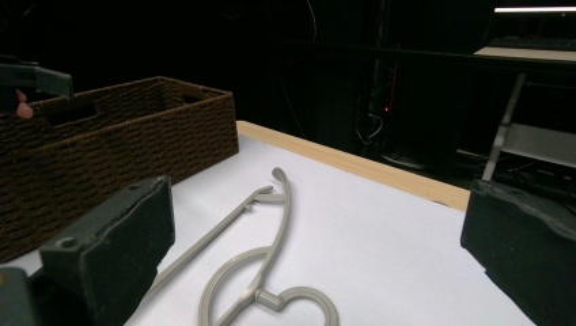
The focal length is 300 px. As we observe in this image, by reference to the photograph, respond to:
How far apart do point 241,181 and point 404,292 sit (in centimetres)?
30.2

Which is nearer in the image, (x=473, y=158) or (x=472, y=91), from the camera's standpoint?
(x=472, y=91)

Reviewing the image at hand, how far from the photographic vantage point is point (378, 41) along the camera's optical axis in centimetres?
163.7

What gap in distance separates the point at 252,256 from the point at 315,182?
0.183 meters

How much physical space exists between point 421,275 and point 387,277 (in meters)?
0.037

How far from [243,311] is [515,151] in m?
1.716

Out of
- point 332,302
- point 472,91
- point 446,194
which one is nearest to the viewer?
point 332,302

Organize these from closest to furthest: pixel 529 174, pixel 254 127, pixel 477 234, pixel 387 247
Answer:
pixel 477 234, pixel 387 247, pixel 254 127, pixel 529 174

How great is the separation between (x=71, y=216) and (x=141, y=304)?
176mm

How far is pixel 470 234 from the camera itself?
0.085 meters

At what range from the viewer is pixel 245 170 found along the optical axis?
53.5 cm

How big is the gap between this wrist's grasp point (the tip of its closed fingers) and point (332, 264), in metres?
0.255

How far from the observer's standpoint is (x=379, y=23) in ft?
5.221

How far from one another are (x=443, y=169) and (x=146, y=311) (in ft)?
5.270

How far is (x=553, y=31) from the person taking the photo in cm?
139.3

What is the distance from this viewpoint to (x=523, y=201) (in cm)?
7.1

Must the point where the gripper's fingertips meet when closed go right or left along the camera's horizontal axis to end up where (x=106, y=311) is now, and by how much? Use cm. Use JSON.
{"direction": "left", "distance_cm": 4.7}

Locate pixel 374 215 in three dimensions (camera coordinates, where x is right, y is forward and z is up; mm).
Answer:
(121, 411, -73)

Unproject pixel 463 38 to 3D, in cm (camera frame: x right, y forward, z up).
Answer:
(76.1, 126.4, 53.5)

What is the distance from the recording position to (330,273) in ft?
1.074

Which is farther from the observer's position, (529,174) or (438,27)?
(529,174)

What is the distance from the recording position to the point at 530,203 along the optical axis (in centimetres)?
7.1

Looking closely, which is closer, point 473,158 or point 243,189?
point 243,189

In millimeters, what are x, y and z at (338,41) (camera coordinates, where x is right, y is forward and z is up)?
(236, 1350, 556)

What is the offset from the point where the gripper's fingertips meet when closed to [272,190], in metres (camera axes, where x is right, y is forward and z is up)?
(-0.033, 0.364, -0.039)

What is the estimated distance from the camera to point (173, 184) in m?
0.494

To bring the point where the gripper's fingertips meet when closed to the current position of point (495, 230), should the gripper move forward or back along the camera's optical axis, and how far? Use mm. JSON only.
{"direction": "back", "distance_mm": 35}
